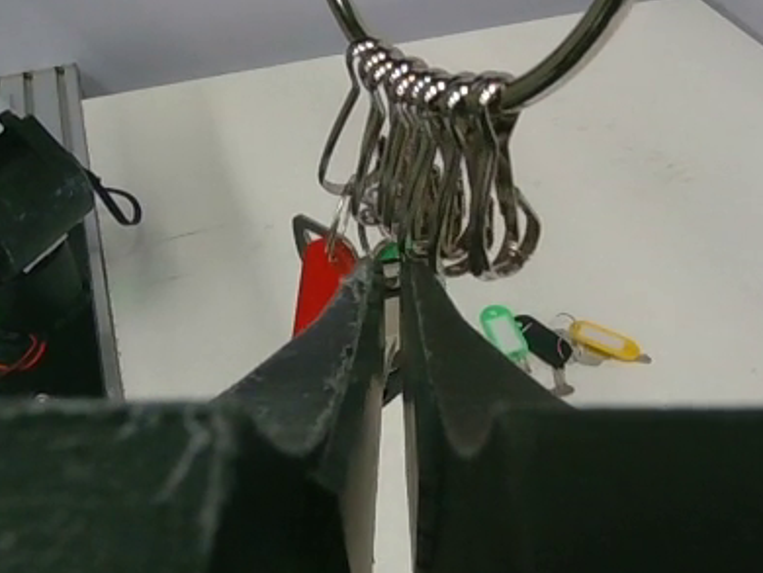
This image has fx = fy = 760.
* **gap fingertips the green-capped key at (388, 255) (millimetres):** 4
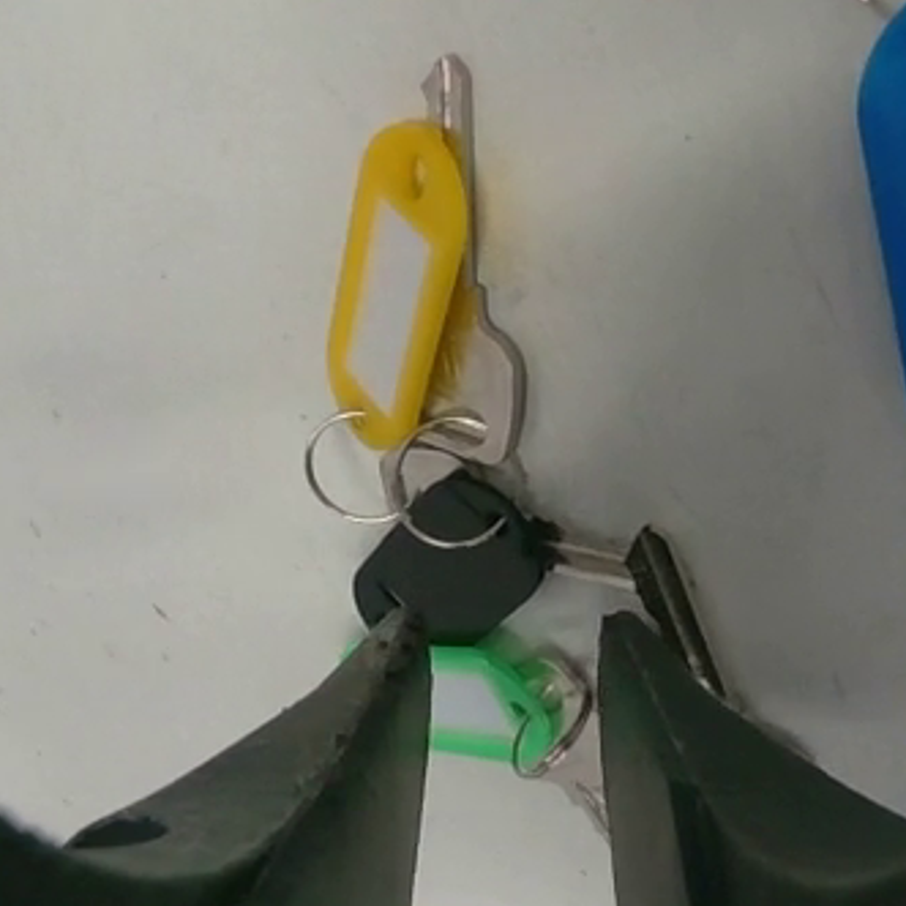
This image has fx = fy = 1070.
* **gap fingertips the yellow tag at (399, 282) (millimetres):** 51
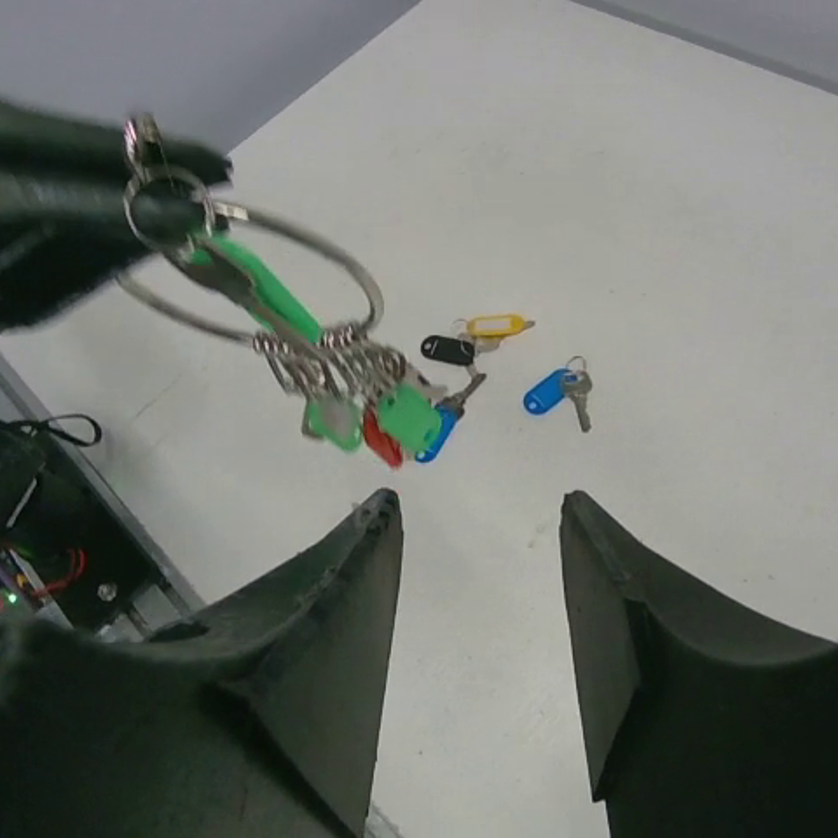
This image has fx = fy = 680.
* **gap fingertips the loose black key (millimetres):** 424
